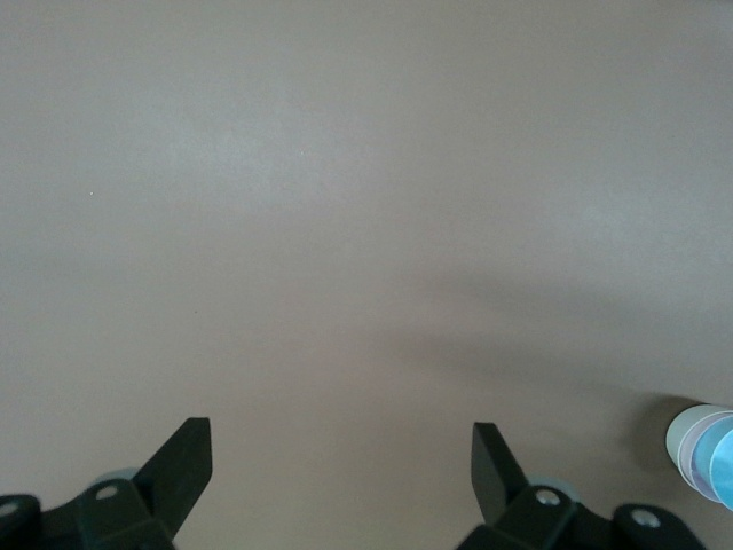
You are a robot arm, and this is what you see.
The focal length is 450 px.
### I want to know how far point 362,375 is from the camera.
60.8 centimeters.

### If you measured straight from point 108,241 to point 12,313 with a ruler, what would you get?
17.6 centimeters.

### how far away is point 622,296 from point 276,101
51.4 centimeters.

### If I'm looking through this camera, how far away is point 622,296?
58.3 centimeters.

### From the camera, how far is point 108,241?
58.9 centimeters.

